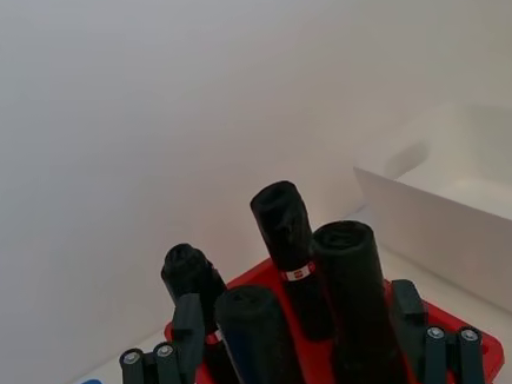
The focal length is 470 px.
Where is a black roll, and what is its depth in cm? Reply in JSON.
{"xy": [250, 316], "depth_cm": 26.9}
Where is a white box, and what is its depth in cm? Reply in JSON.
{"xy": [472, 189], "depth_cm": 61.2}
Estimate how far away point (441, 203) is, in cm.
42.0
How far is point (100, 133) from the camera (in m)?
0.466
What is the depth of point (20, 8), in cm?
41.4
